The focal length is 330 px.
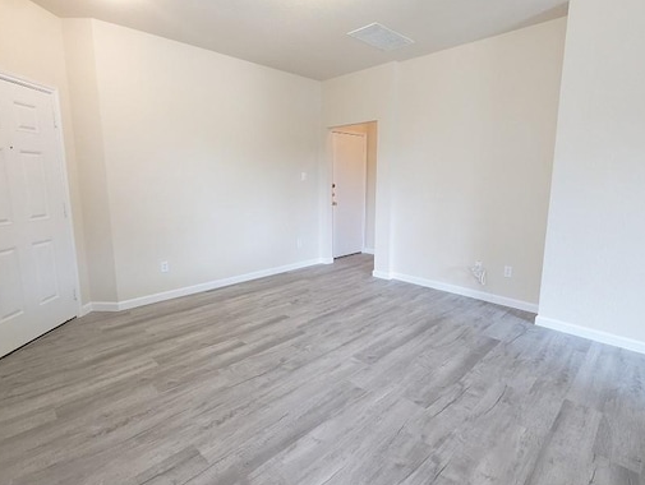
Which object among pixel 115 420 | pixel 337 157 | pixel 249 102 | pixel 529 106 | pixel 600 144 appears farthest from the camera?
pixel 337 157

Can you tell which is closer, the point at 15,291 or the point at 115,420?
the point at 115,420

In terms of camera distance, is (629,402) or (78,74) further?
(78,74)

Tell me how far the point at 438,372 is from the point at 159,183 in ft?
10.5

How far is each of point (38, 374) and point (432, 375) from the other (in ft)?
8.96

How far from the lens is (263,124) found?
4.35 metres

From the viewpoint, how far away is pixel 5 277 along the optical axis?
2.59 metres

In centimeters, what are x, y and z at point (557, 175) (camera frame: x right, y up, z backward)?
(200, 58, -283)

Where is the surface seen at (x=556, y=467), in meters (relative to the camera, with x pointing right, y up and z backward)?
(1.10, -1.05, -1.64)

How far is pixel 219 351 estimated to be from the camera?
2.67 meters

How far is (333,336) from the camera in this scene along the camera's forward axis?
291 centimetres

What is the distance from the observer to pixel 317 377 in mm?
2331

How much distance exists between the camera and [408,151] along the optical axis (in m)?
4.18

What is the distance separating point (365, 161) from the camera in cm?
599

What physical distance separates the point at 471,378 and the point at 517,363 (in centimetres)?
46

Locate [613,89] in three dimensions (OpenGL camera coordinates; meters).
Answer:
(2.22, 1.17, -2.49)

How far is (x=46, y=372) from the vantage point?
2.40 meters

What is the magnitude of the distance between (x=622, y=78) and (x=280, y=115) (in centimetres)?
355

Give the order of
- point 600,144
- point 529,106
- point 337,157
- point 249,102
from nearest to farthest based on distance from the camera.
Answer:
point 600,144 < point 529,106 < point 249,102 < point 337,157

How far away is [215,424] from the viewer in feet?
6.27

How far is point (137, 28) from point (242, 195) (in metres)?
2.02

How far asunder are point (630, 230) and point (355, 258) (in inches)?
146

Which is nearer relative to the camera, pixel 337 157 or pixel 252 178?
pixel 252 178
